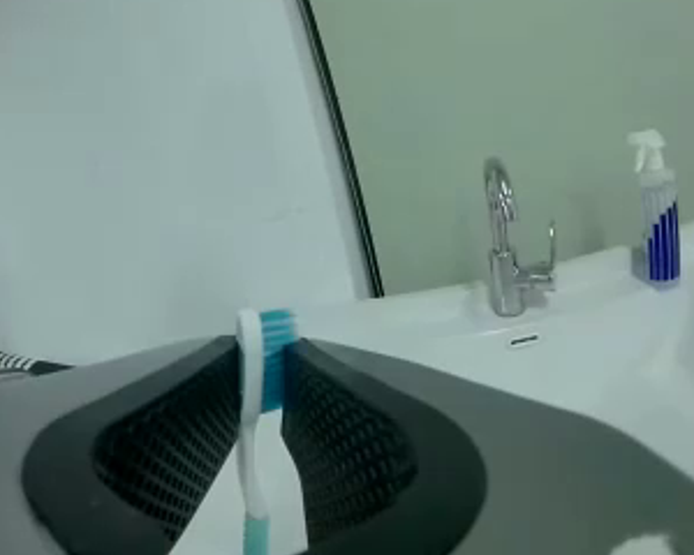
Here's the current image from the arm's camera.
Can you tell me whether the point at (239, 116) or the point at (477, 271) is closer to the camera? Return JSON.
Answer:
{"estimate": "point at (239, 116)"}
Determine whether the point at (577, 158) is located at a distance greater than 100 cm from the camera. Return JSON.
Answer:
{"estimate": false}
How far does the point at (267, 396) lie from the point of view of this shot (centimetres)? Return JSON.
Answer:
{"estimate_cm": 11.3}
